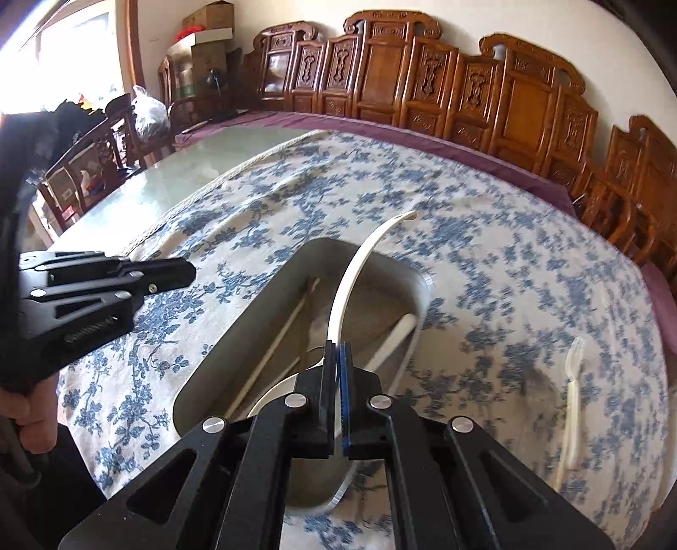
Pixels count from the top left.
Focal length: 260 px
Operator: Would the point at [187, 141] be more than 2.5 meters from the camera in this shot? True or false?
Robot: false
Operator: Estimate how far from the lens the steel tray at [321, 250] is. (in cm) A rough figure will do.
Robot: about 25 centimeters
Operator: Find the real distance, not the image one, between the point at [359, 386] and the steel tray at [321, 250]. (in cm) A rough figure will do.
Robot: about 17 centimeters
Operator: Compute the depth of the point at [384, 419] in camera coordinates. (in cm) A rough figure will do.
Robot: about 7 centimeters
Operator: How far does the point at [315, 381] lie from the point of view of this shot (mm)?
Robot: about 93 millimeters
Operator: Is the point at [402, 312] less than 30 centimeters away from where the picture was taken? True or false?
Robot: true
